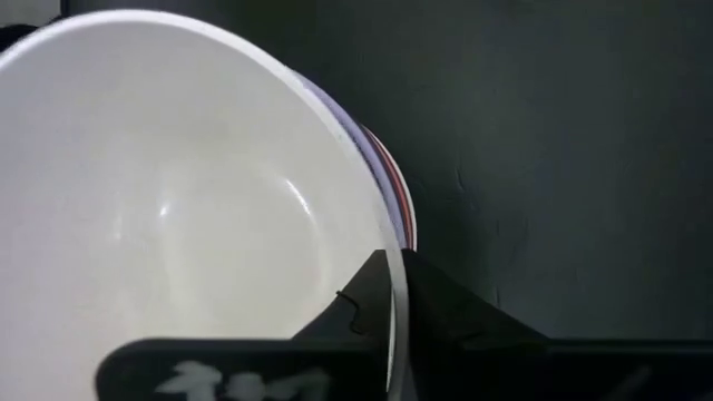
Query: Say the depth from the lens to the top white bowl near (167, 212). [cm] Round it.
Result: 15cm.
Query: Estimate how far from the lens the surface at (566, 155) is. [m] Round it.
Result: 0.22m.
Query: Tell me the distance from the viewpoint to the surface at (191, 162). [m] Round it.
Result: 0.15m.
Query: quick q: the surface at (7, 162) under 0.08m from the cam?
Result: No.
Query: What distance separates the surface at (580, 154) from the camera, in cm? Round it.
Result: 22cm.
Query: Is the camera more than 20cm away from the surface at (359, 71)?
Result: Yes.
